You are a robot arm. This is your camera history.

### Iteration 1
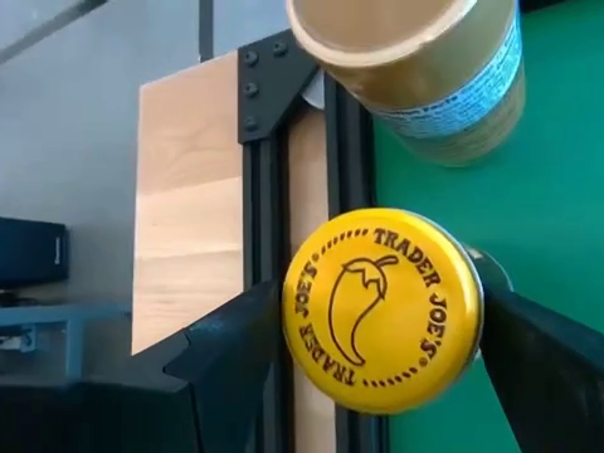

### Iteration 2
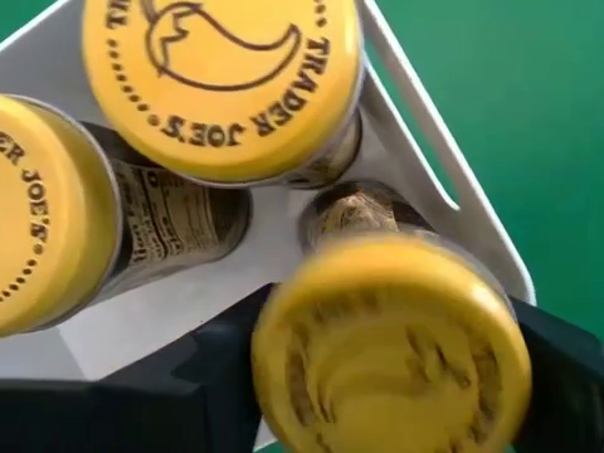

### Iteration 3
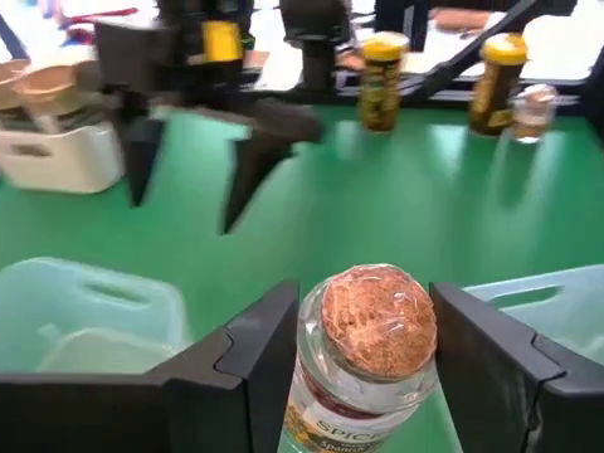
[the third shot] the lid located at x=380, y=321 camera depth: 0.088 meters.
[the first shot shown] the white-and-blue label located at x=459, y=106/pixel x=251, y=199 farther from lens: Pixel x=251, y=199.
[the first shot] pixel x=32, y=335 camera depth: 1.496 meters.
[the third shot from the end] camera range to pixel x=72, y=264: 1.755 meters.
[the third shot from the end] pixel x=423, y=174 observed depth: 0.205 meters.
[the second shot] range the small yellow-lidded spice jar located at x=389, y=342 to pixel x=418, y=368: 0.007 meters.
